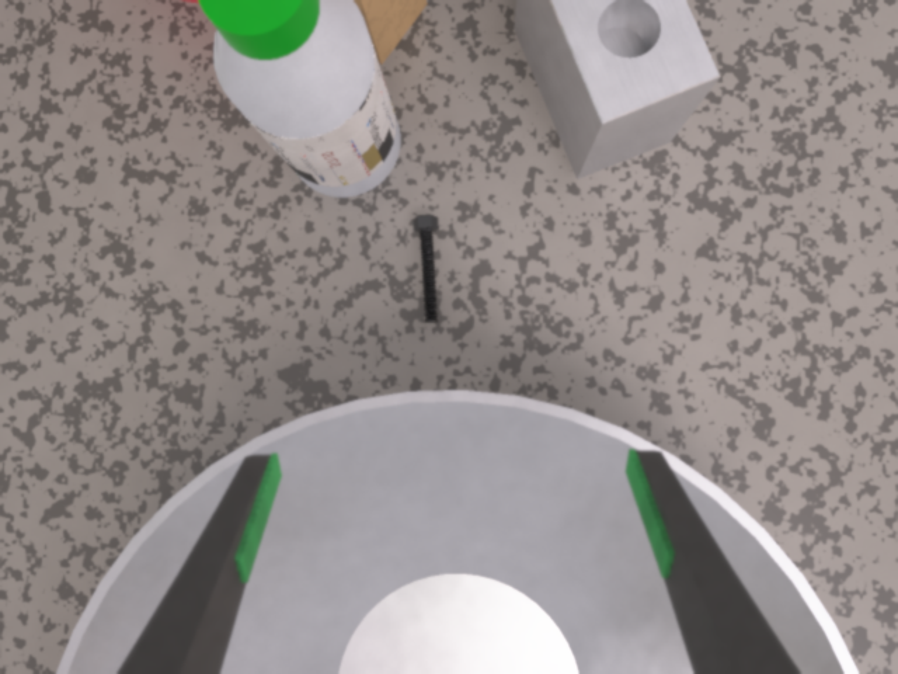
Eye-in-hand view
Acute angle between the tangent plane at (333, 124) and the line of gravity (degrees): 0
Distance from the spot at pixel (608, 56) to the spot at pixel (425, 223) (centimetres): 9.3
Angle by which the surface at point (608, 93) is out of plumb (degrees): 90
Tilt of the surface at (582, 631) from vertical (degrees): 49
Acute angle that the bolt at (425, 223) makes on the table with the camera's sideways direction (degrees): 87
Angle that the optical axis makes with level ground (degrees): 85
